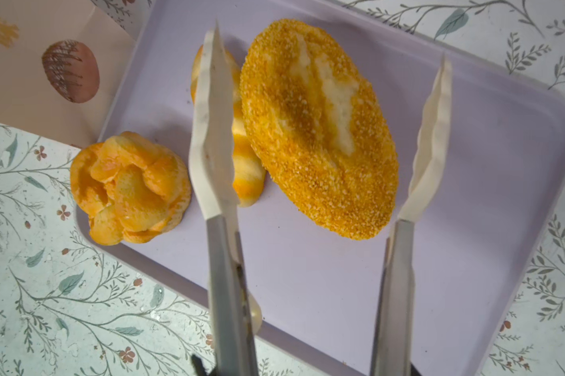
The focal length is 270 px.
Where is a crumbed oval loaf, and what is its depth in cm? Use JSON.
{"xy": [317, 130], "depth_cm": 16.8}
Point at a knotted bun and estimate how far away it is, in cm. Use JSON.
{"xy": [130, 188], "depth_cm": 20.3}
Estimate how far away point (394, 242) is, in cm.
8.7
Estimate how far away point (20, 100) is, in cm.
18.9
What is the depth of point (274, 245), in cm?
24.2
